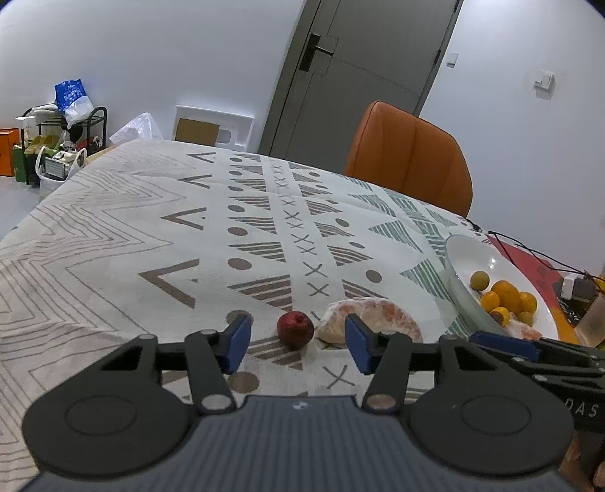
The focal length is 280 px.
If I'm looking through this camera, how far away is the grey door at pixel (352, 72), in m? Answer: 1.351 m
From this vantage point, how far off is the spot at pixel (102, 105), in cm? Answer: 121.5 cm
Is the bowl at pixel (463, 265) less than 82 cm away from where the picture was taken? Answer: yes
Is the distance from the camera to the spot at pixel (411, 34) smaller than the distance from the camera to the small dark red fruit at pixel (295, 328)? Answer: no
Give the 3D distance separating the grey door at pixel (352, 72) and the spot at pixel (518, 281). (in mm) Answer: 1486 mm
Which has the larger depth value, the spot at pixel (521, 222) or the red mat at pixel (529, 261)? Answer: the spot at pixel (521, 222)
